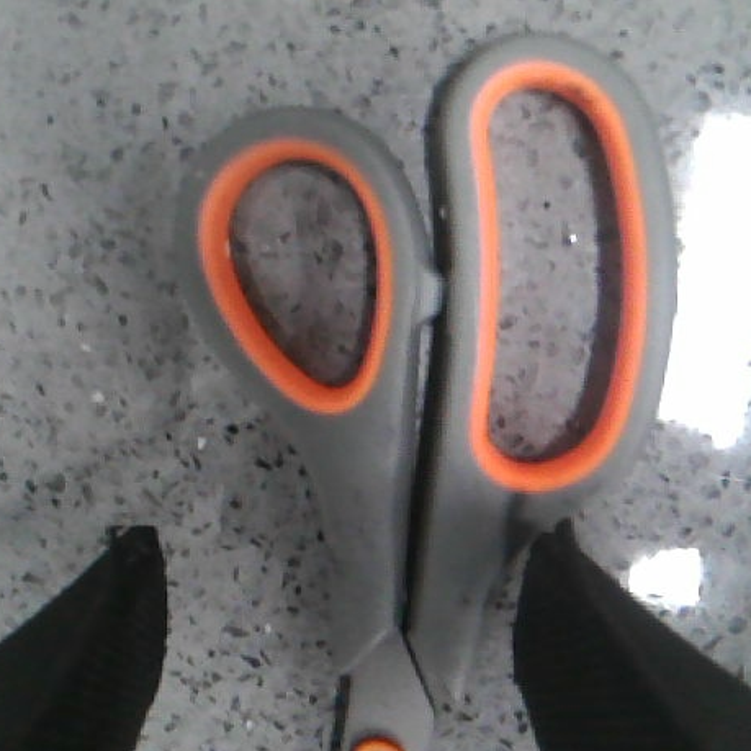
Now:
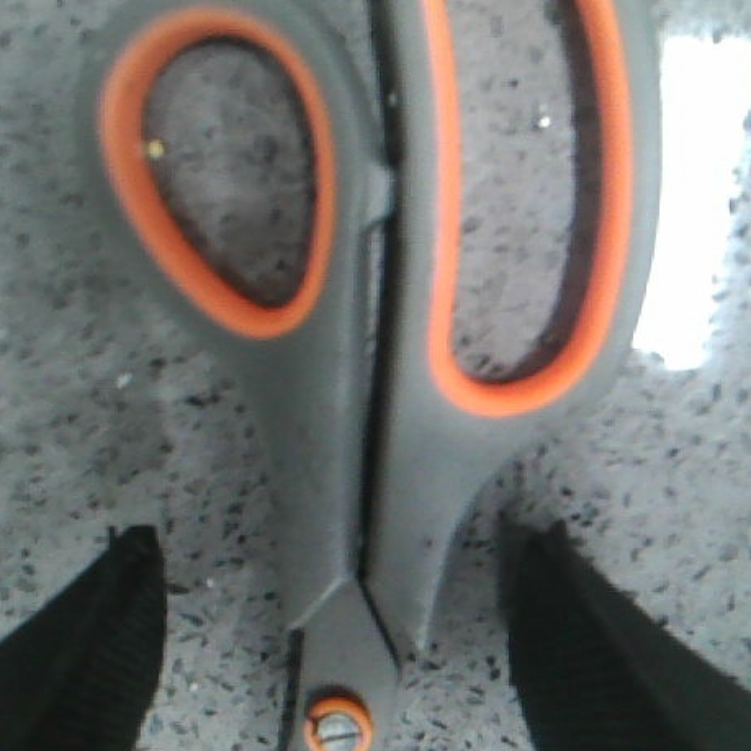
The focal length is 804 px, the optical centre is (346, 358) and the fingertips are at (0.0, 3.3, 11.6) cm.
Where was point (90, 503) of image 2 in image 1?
[168, 550]
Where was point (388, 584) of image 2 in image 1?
[428, 638]
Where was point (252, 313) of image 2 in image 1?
[316, 390]
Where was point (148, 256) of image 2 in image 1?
[228, 337]
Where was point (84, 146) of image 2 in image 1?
[180, 244]
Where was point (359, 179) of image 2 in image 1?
[412, 281]
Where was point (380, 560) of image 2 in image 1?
[421, 616]
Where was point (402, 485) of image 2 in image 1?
[443, 549]
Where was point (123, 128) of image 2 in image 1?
[216, 231]
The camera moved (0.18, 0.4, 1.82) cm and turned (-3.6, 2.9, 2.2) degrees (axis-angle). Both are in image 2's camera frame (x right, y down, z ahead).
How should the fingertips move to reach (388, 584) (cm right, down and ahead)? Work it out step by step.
Match in image 1: (428, 638)
Lens distortion: small
Without the rotation = (428, 638) rotated by (3.6, -2.9, -2.2) degrees = (395, 579)
Parallax in x = 395 - 388 = 7 px, too small to triangulate
Depth by eye ≈ 12.0 cm
Right of the camera = (x - centre x) * depth / focal length = (388 - 346) * 12.0 / 804 = 0.6 cm
Down from the camera = (y - centre y) * depth / focal length = (584 - 358) * 12.0 / 804 = 3.4 cm
From the fingertips = (right, down, depth) - fingertips = (0.6, 3.4, 12.0) - (0.0, 3.3, 11.6) = (0.6, 0.1, 0.4) cm
Between the fingers? yes
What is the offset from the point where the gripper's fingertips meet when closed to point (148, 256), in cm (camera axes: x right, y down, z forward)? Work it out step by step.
Match in image 1: (228, 337)
Lens distortion: small
Without the rotation = (228, 337) rotated by (3.6, -2.9, -2.2) degrees = (184, 291)
Parallax in x = 184 - 148 = 36 px
Pixels from centre = 184 - 346 = -162 px
Depth = (focal length * move right - pixels from centre * move ahead) / parallax = (804 * 0.18 - (-162) * 1.82) / 36 = (144.72 - (-294.84)) / 36 = 439.56 / 36 = 12.2 cm
Right of the camera = (x - centre x) * depth / focal length = (148 - 346) * 12.2 / 804 = -3.0 cm
Down from the camera = (y - centre y) * depth / focal length = (256 - 358) * 12.2 / 804 = -1.5 cm
From the fingertips = (right, down, depth) - fingertips = (-3.0, -1.5, 12.2) - (0.0, 3.3, 11.6) = (-3.0, -4.8, 0.6) cm
Between the fingers? no
